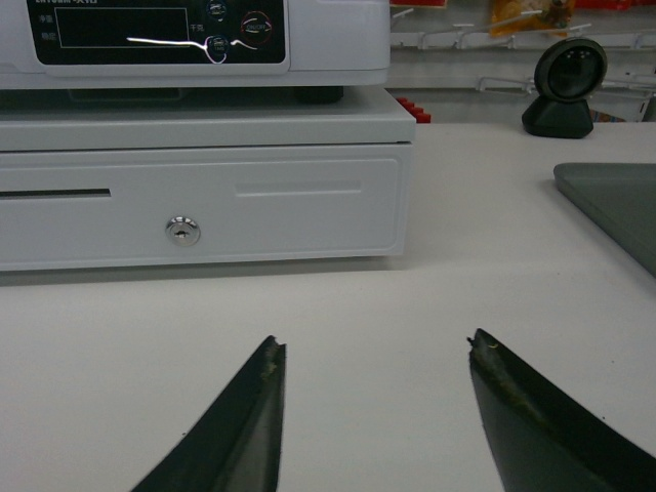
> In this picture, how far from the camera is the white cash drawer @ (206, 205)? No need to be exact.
Approx. 27 cm.
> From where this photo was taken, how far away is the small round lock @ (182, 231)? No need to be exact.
Approx. 27 cm.
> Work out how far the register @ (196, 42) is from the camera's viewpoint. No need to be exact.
Approx. 23 cm.
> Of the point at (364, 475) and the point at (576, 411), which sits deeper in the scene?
The point at (364, 475).
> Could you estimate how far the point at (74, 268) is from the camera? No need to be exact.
Approx. 31 cm.
